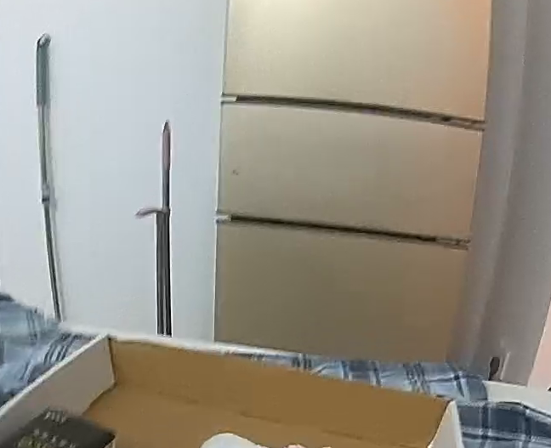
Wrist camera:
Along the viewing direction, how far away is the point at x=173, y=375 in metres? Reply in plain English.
Somewhere near 0.338 m.
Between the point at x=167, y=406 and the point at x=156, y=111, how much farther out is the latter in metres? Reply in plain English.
Looks like 1.242 m.
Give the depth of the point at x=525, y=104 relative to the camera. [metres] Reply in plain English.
That's 1.401 m.
